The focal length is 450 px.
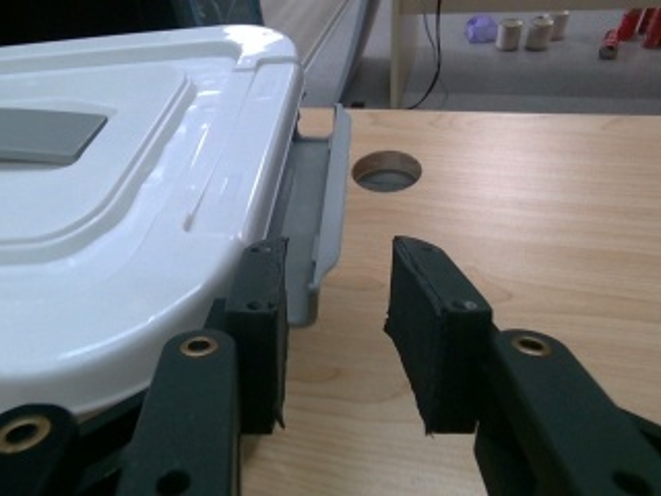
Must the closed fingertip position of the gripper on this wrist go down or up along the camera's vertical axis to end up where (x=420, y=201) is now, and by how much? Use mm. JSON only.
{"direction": "up", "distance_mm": 37}

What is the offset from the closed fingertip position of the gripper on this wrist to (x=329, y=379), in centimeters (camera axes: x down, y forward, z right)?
(5.7, 10.5, -0.2)

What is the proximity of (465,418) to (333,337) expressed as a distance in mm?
157

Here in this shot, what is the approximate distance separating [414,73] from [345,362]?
5.474 ft

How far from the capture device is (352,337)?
0.764 ft

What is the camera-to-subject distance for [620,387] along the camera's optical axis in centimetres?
20.4

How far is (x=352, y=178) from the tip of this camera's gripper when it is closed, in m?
0.220

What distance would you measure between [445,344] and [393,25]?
1.524 metres

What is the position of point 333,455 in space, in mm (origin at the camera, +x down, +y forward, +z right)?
(89, 193, 1)

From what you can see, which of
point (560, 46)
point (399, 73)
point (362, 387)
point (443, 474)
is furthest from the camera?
point (560, 46)

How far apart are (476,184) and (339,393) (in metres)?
0.173

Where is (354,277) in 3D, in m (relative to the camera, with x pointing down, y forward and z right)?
(0.017, 0.260, 0.013)

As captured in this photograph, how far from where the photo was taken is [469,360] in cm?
7.6

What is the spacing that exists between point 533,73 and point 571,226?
5.545 feet

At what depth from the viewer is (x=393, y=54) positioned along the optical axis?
4.834ft

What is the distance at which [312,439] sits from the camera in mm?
198

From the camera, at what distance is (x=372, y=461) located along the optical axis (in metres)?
0.190

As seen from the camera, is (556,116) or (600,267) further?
(556,116)

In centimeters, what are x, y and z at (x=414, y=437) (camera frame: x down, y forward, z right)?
(8.1, 19.5, 3.6)

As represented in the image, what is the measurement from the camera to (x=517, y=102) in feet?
5.191

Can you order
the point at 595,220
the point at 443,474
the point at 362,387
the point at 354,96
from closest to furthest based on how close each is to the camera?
1. the point at 443,474
2. the point at 362,387
3. the point at 595,220
4. the point at 354,96

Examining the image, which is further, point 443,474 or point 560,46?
point 560,46

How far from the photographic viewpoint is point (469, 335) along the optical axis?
0.075 m

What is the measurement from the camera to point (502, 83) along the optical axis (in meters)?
1.680

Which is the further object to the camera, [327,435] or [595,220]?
[595,220]

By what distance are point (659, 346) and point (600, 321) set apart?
0.025 meters

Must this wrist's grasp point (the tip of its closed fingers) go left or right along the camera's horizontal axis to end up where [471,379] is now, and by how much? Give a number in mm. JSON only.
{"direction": "right", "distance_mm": 22}
